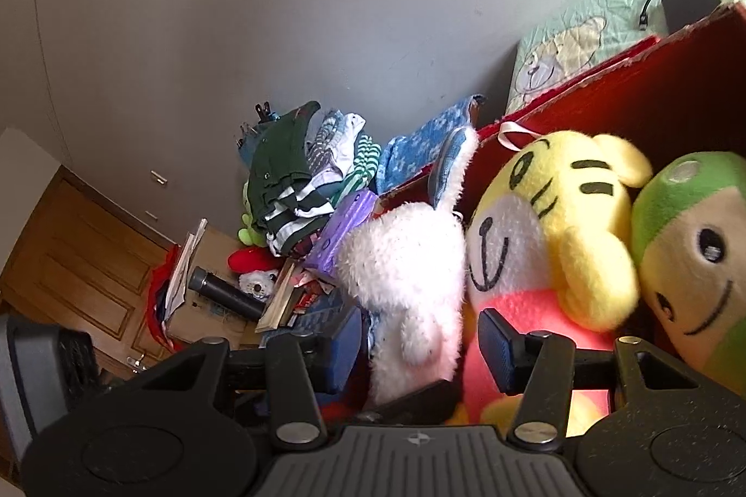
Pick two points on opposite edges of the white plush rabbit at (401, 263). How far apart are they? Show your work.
True size ≈ 6.6 cm
Edge pixels: (336, 258), (464, 269)
Size in the image = √((464 - 336)² + (269 - 258)²) = 128 px
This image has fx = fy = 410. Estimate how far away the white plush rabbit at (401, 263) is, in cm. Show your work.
Depth = focal length · true size / size in the image = 410 · 6.6 / 128 = 21.1 cm
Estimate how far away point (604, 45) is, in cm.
42.5
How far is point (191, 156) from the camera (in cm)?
124.8
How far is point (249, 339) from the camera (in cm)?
106.0
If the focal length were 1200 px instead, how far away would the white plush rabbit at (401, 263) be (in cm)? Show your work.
Depth = focal length · true size / size in the image = 1200 · 6.6 / 128 = 61.9 cm
